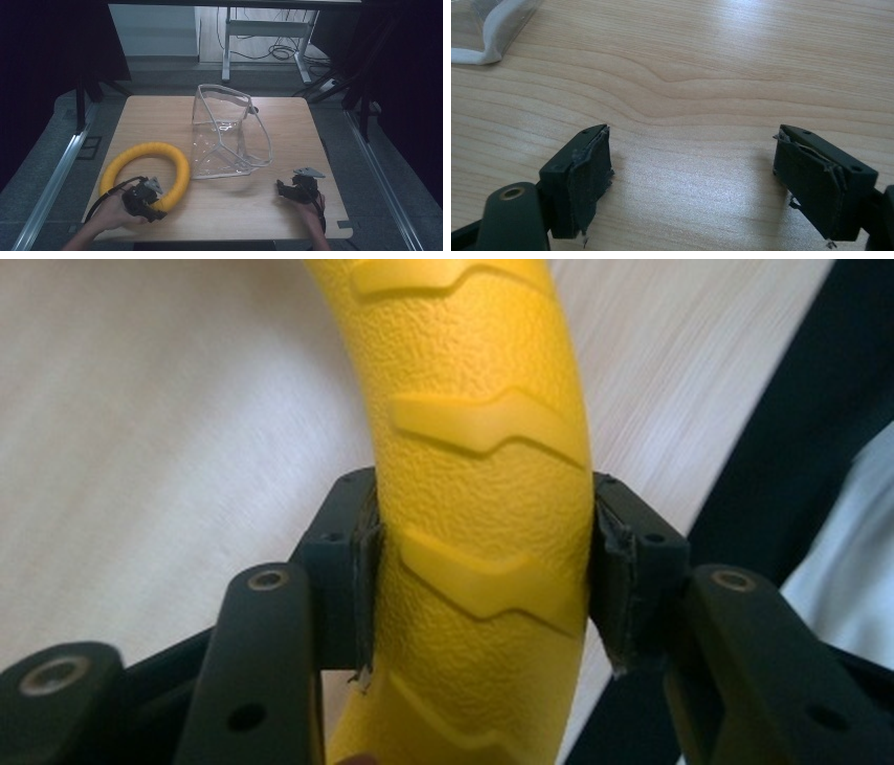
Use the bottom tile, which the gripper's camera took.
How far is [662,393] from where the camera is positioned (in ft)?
0.545

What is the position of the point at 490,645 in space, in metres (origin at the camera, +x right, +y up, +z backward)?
(0.007, -0.022, -0.077)

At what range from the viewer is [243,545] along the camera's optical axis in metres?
0.142

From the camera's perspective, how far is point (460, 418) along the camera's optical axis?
0.075 m

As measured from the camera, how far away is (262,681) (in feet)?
0.174

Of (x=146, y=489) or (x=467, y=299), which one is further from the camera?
(x=146, y=489)

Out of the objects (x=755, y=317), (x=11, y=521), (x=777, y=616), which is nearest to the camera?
(x=777, y=616)

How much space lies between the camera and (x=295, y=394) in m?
0.147

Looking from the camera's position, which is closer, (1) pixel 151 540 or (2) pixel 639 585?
(2) pixel 639 585

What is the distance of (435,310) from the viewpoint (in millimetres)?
75

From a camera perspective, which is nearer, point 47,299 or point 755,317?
point 47,299

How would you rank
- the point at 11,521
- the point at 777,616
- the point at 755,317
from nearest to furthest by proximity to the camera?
the point at 777,616
the point at 11,521
the point at 755,317

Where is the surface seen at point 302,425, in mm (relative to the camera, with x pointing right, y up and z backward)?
(-47, 28, -147)

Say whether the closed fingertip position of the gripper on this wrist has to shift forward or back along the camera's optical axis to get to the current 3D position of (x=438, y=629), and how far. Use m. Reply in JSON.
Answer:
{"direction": "back", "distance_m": 0.028}

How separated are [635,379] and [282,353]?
123 millimetres

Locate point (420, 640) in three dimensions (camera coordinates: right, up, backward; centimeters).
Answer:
(-0.5, -2.2, -8.1)

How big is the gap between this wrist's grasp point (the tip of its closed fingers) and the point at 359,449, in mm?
56

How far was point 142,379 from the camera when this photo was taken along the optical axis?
0.141 meters

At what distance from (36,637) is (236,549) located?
60mm

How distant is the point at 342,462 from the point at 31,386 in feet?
0.308

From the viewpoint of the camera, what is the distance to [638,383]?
0.165 m

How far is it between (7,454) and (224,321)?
2.91 inches

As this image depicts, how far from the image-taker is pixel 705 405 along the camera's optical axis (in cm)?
16.8

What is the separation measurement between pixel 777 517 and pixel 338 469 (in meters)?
0.164

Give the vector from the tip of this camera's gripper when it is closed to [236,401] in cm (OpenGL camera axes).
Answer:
(-7.1, 3.1, -3.7)

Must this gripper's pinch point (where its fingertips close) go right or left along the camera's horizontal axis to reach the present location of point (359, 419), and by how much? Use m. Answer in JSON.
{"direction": "left", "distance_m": 0.033}

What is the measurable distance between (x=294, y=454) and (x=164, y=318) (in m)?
0.058
